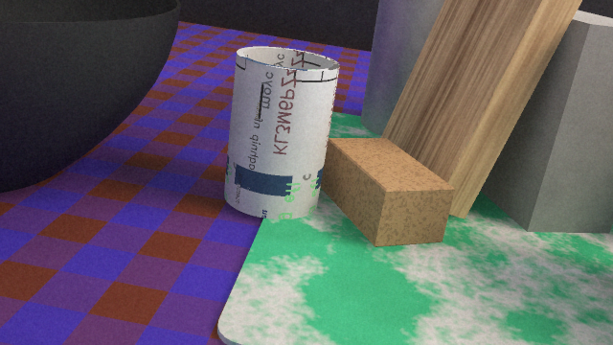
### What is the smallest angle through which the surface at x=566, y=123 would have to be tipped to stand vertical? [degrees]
0

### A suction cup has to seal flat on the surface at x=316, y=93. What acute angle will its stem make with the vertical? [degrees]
90

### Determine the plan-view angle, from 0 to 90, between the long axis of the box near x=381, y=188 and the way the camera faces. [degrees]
24

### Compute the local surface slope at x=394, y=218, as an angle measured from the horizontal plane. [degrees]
90

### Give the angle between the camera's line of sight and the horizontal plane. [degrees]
22

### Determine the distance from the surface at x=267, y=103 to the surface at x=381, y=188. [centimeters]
7

